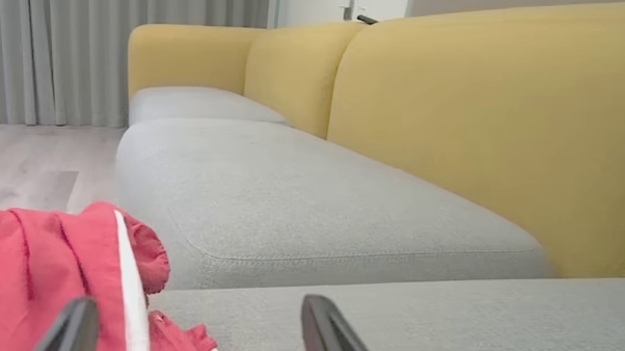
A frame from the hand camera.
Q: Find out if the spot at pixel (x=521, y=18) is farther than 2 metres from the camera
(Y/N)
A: N.
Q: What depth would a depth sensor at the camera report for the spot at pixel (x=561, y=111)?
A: The spot at pixel (x=561, y=111) appears at a camera distance of 0.894 metres.
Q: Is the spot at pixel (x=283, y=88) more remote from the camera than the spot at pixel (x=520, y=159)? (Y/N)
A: Y.
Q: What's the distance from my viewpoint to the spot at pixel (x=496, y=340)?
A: From where the picture was taken, the spot at pixel (x=496, y=340) is about 0.386 metres away.
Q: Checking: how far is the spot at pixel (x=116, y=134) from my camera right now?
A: The z-distance from the camera to the spot at pixel (x=116, y=134) is 3.115 metres.
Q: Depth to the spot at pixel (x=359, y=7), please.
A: From where the picture was taken, the spot at pixel (x=359, y=7) is about 2.345 metres away.
